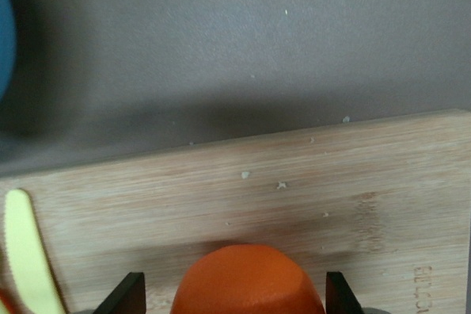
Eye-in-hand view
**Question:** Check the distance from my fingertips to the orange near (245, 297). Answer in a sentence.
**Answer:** I estimate 0.041 meters.

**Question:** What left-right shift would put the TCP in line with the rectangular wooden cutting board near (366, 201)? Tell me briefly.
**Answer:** Best guess: 0.068 meters to the right.

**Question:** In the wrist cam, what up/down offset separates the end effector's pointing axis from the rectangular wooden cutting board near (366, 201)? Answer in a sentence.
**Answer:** Moving 0.042 meters up aligns it.

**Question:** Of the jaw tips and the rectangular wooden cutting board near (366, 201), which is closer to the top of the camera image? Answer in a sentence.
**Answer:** The rectangular wooden cutting board near (366, 201) is closer to the top edge than the jaw tips.

